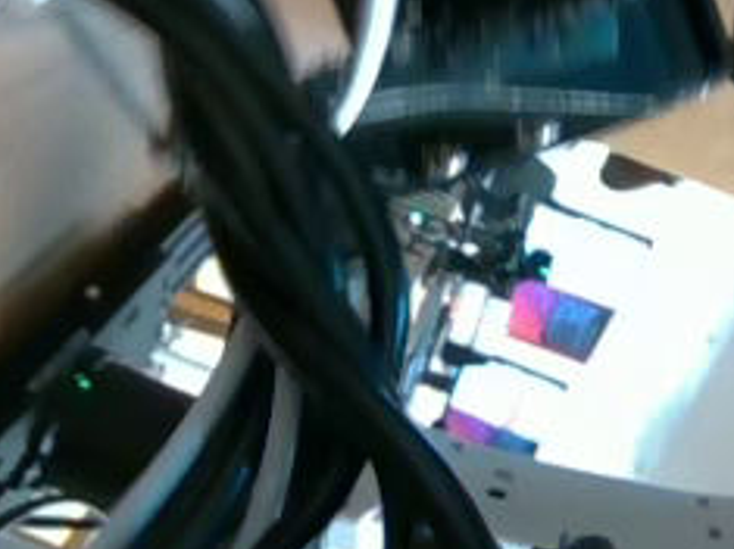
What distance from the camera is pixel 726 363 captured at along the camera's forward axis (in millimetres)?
3329

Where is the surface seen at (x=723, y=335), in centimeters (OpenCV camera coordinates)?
(119.1, 20.6, 327.7)

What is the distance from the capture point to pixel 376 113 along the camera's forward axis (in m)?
0.162

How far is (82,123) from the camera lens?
18.16 inches

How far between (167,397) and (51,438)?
0.051 metres

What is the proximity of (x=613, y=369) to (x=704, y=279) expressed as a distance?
46.9 cm

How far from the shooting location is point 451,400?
11.215 ft

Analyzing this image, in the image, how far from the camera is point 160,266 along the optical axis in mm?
550

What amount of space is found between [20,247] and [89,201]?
0.054 m

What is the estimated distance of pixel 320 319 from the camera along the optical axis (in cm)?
10.2

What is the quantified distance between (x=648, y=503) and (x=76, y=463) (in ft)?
0.819

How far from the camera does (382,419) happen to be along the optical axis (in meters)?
0.102

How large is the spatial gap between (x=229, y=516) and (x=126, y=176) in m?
0.439

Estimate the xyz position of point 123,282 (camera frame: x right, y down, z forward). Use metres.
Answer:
(-0.120, 0.003, 0.537)

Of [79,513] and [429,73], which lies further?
[79,513]

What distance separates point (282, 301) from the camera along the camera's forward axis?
0.108m

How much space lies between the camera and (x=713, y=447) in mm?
3509

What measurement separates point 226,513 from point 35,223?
36.9 centimetres

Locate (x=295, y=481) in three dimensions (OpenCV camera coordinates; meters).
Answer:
(-0.008, 0.023, 0.118)
